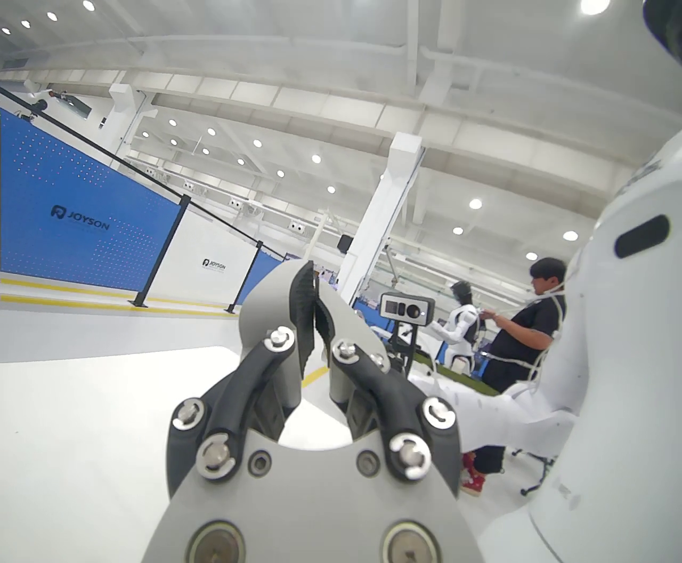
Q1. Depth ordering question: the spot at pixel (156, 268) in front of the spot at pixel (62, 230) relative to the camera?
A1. nope

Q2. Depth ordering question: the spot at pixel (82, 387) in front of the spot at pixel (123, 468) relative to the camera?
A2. nope

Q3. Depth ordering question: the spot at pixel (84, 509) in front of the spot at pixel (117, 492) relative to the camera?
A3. yep

